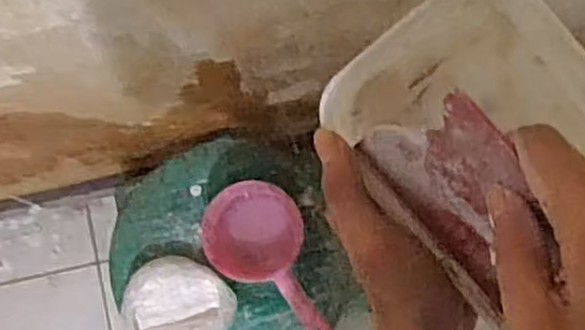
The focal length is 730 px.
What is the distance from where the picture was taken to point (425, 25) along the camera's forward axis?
38.0 cm

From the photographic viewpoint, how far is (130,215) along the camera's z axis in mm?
1194

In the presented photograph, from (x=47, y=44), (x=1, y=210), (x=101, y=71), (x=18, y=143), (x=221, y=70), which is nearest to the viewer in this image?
(x=47, y=44)

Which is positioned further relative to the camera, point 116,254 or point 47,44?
point 116,254

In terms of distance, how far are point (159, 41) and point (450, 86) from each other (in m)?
0.510

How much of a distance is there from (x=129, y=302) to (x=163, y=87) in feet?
1.140

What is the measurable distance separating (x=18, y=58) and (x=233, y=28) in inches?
8.83

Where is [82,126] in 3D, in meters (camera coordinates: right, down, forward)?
(-0.294, -0.052, 1.084)

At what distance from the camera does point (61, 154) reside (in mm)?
1218

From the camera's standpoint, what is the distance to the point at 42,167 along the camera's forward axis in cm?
126.5

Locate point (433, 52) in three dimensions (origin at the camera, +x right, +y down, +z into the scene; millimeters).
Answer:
(74, -59, 384)

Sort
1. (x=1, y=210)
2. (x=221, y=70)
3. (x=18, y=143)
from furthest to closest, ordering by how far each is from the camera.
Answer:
(x=1, y=210) > (x=18, y=143) > (x=221, y=70)

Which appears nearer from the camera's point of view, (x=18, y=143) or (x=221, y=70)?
(x=221, y=70)

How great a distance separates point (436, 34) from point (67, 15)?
0.460 m

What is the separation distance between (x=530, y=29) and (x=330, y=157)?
0.397ft

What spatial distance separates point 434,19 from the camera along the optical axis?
37.9cm

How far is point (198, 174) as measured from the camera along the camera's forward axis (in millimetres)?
1189

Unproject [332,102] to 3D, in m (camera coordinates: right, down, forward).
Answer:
(0.020, -0.030, 0.363)

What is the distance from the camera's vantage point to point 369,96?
0.393m

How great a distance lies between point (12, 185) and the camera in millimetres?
1318

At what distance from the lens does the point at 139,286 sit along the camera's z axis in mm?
1121

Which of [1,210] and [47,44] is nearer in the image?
[47,44]

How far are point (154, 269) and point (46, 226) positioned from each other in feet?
1.384
